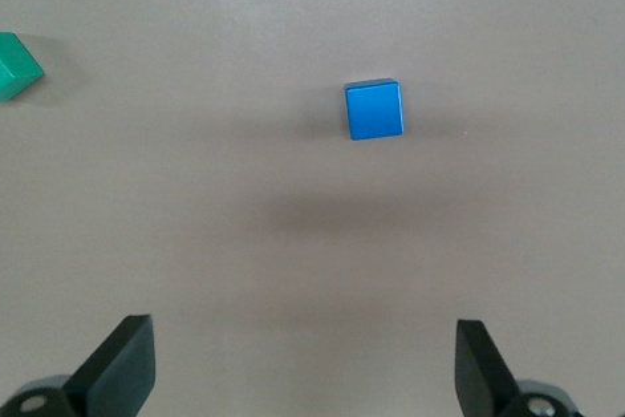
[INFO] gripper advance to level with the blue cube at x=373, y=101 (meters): 0.32
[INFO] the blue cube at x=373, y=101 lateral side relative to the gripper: right
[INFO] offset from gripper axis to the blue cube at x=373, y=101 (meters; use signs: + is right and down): (0.04, -0.06)
